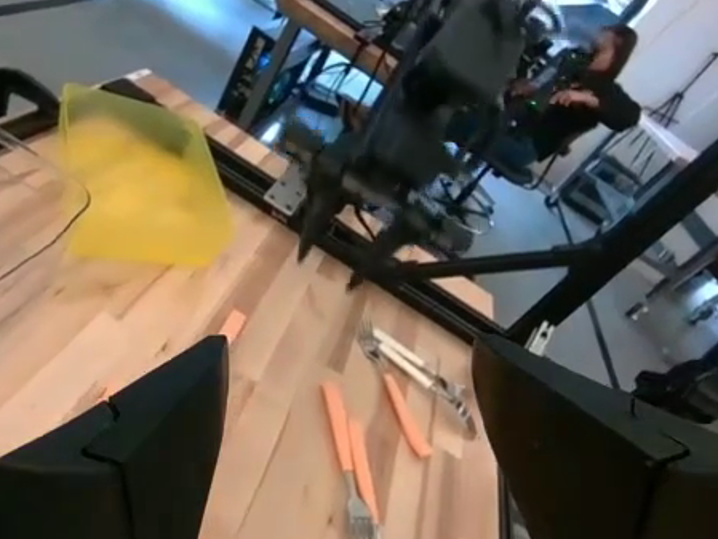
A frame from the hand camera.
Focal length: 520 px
> What's the camera's distance to point [542, 493]? In cm, please. No need to be exact. Spell it out.
Nine centimetres
> Is it the case that point [355, 47] is closer to the camera than point [622, 146]?
Yes
> How far would I have to move to get from point [279, 221] to point [355, 47] in a straight line? In cm, please. No need to be exact. Spell it out.
One hundred thirty-four centimetres
